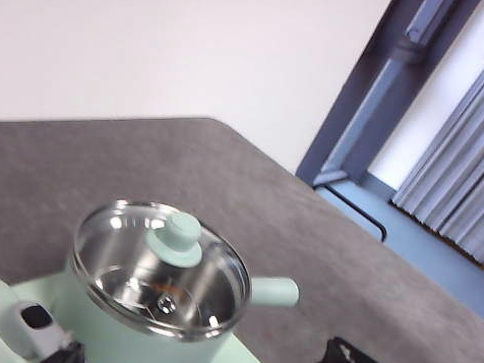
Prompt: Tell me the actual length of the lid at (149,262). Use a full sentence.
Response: The longest measurement of the lid at (149,262) is around 15.2 centimeters.

